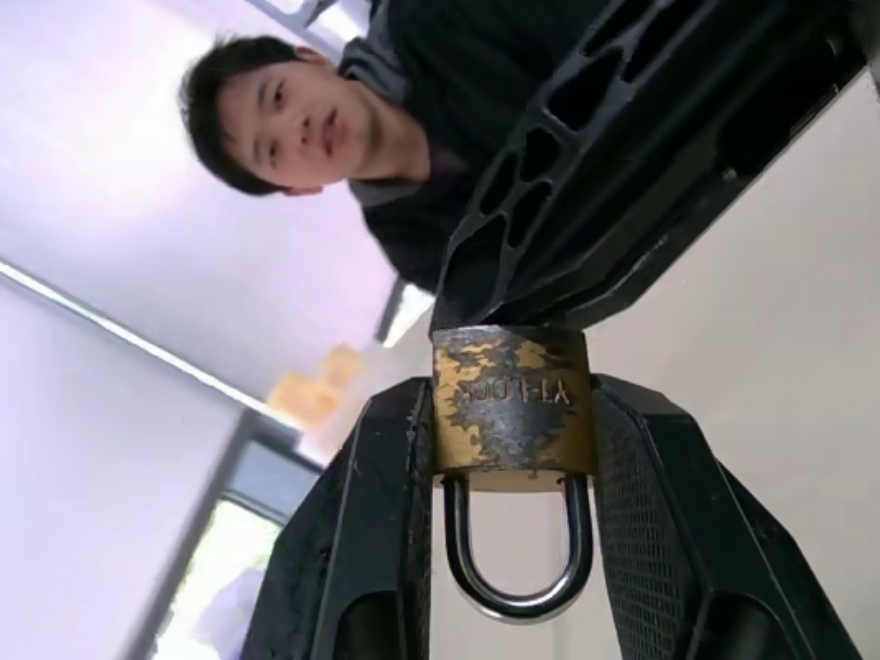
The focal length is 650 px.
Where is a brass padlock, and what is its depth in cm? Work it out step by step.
Position in the image: (510, 385)
Endpoints: (513, 327), (517, 620)
Size in the image = sqrt((517 - 513)**2 + (620 - 327)**2) = 293 px
Actual size ~ 4.1 cm
Distance = focal length * actual size / size in the image = 650 * 4.1 / 293 = 9.1 cm
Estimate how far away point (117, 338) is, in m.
0.86
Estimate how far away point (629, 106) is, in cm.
8.0
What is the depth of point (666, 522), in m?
0.07
